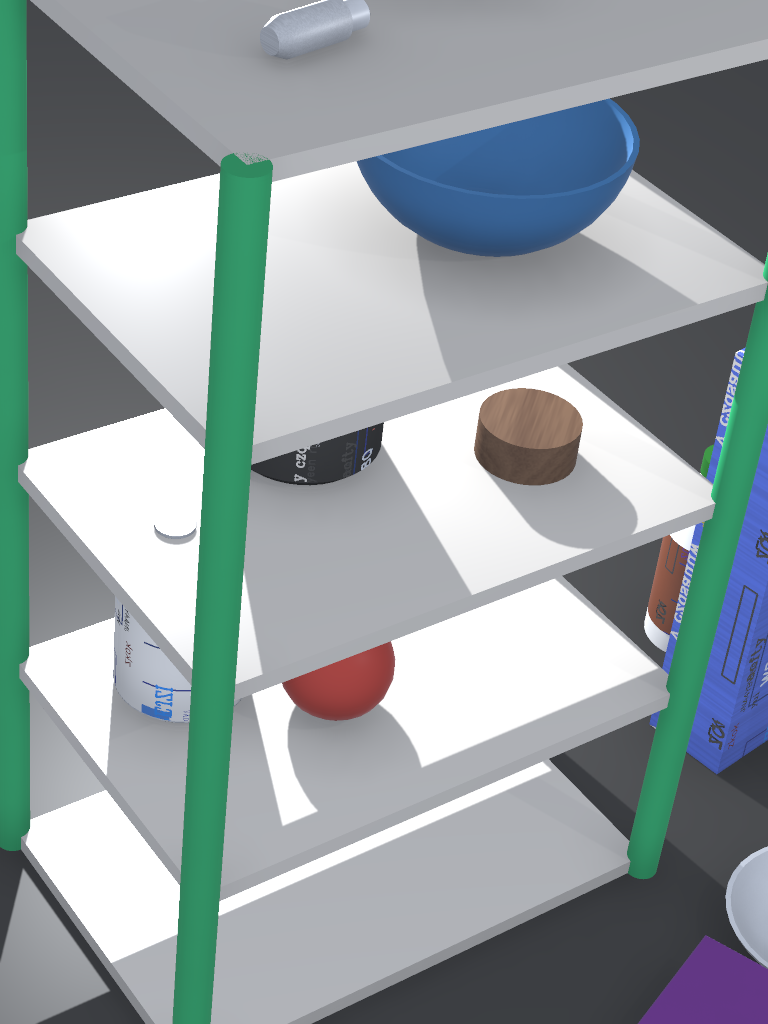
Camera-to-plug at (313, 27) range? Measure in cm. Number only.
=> 89.6
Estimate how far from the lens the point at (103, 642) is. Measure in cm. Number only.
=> 121.8
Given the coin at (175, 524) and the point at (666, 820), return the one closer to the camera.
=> coin at (175, 524)
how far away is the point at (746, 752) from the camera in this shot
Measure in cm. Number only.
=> 140.7
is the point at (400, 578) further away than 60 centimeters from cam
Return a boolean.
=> True
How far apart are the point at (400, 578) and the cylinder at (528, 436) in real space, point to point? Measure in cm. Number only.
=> 11.7
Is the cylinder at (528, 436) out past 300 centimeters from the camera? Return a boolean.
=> False
